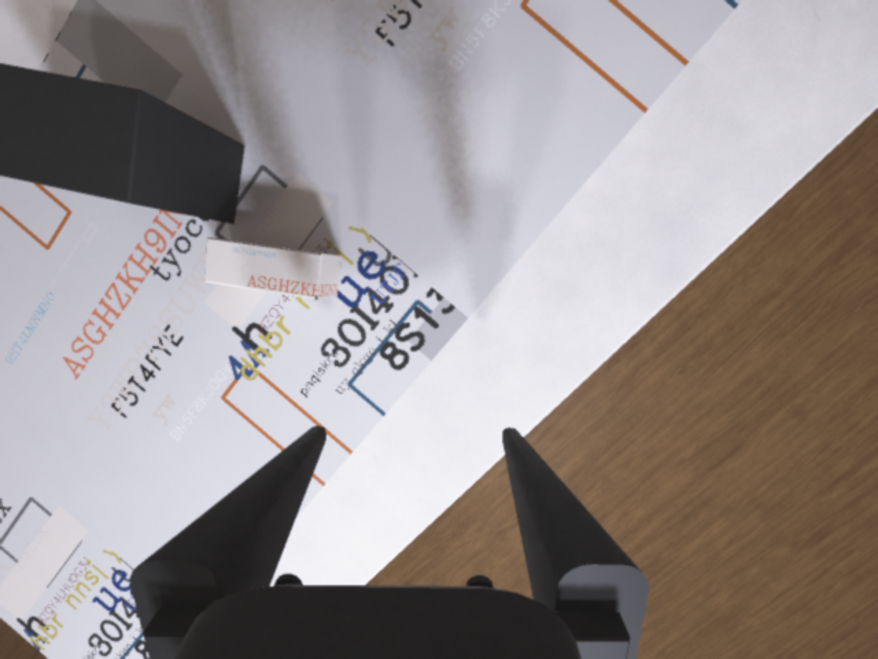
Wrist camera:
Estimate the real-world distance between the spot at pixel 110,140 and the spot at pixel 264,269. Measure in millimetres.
72
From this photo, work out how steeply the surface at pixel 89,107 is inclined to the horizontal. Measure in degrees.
0
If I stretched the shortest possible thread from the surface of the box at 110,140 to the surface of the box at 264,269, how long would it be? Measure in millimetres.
9
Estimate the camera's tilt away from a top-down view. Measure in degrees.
10
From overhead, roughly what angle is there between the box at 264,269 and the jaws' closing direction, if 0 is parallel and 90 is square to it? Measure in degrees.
8
